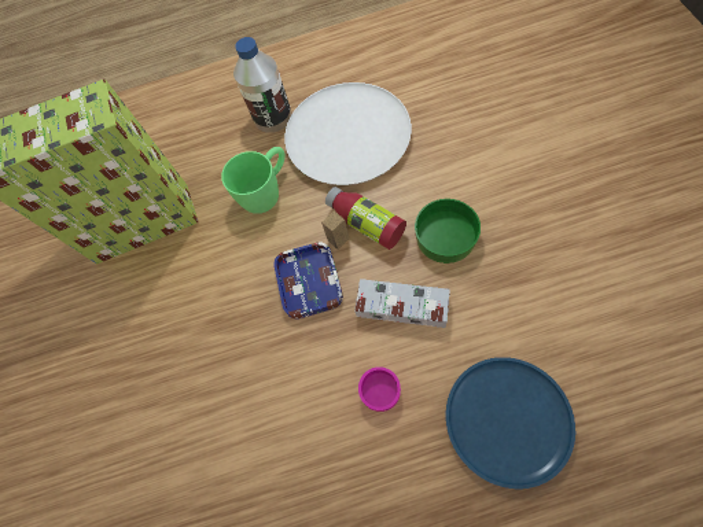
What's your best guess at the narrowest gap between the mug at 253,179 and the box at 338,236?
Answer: 0.101 m
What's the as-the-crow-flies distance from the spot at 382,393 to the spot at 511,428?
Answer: 0.159 m
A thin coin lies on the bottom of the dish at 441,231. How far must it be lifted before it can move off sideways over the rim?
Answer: 0.028 m
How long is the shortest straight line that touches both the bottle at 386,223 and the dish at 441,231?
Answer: 0.012 m
